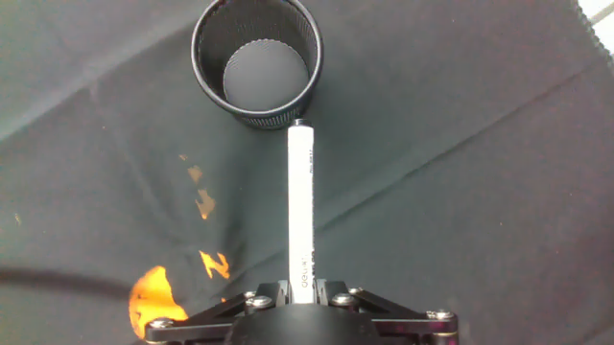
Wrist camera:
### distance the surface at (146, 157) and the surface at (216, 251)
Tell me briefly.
About 103 mm apart.

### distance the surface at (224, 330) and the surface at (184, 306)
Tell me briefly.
About 283 mm apart.

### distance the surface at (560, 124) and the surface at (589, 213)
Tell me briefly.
About 85 mm apart.

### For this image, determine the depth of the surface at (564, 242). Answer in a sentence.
It's about 391 mm away.

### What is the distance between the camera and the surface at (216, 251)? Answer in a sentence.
The surface at (216, 251) sits about 380 mm away.

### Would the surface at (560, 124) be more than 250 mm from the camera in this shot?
yes

